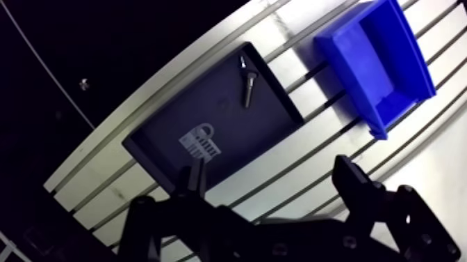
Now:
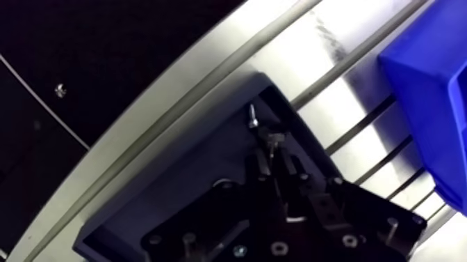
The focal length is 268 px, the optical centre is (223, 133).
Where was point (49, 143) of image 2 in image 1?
[67, 132]
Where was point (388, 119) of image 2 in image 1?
[325, 76]
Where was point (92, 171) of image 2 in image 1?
[146, 93]
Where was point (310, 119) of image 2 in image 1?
[274, 69]
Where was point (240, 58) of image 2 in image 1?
[235, 34]
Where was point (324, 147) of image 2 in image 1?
[284, 86]
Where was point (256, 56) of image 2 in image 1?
[244, 34]
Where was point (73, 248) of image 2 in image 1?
[122, 143]
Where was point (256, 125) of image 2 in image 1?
[243, 66]
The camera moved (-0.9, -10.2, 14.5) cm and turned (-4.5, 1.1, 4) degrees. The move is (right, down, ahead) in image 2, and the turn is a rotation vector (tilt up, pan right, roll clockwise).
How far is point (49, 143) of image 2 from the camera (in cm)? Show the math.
Match in image 1: (67, 132)
Lens distortion: too large to triangulate
Estimated depth ≈ 117.3 cm
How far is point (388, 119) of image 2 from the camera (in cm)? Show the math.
Match in image 1: (325, 76)
Lens distortion: too large to triangulate
Estimated depth ≈ 18.6 cm
